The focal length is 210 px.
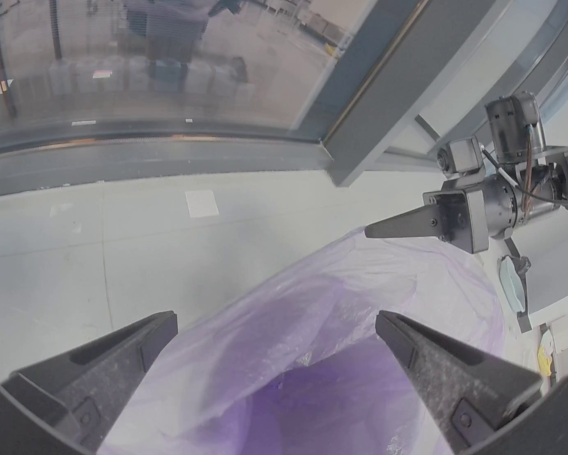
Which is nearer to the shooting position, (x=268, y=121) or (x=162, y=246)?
(x=162, y=246)

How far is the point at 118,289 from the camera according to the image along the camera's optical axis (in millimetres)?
289

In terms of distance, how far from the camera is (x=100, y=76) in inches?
9.96

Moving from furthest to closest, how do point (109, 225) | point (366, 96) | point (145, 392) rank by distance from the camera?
point (366, 96), point (109, 225), point (145, 392)

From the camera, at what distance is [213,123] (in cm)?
47.7

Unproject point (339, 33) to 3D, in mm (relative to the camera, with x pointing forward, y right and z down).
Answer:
(375, 140, -448)

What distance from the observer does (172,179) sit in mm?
439

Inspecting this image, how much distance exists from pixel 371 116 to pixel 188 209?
1.730 ft

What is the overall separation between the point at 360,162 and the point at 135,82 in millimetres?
598

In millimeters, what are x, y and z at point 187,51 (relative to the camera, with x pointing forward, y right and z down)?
(300, -180, -331)

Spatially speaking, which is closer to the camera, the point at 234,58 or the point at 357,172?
the point at 234,58

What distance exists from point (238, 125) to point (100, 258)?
44.3 cm

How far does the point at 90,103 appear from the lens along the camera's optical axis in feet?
0.927

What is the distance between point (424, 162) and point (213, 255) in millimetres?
1407

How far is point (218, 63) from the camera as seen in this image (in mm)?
347

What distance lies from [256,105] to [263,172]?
180mm

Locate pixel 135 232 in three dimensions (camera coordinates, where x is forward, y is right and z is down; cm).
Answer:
(34.9, -27.9, 1.4)

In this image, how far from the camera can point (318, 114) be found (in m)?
0.578

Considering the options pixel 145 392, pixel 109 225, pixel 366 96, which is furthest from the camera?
pixel 366 96

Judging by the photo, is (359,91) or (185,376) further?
(359,91)

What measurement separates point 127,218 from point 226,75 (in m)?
0.363

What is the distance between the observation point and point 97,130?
1.104ft

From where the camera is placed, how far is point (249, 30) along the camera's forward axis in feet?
1.017
